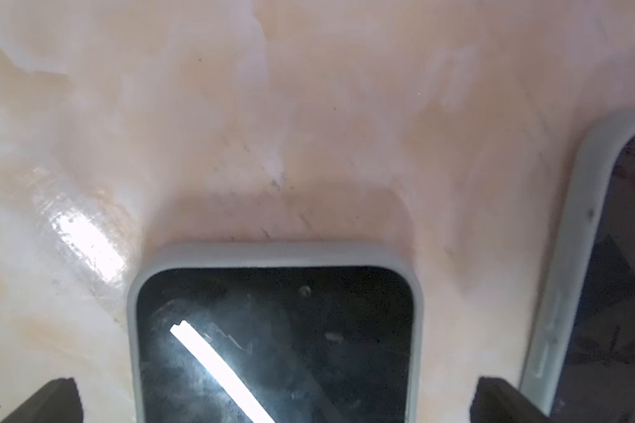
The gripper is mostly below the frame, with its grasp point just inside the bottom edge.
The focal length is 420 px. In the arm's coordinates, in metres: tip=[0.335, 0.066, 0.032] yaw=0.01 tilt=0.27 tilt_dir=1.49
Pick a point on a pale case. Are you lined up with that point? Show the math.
Pale case: pixel (273, 254)
Where the gripper would land: (270, 357)
Offset right in the picture ≈ 0.001 m
Offset up in the picture ≈ 0.027 m
Picture right, in the arm's axes = (cos(yaw), sin(yaw)) = (cos(0.01), sin(0.01)) = (1.000, 0.010)
Picture up, in the arm's axes = (-sin(yaw), cos(yaw)) = (-0.010, 1.000)
Move = offset right × picture right + offset up × picture up = 0.001 × (1.000, 0.010) + 0.027 × (-0.010, 1.000) = (0.001, 0.027) m
Target = tip + move = (0.335, 0.066) + (0.001, 0.027) = (0.336, 0.093) m
Length of the move = √(0.001² + 0.027²) = 0.027 m
Lined up (within 0.02 m)? 0.027 ≥ 0.02, so no
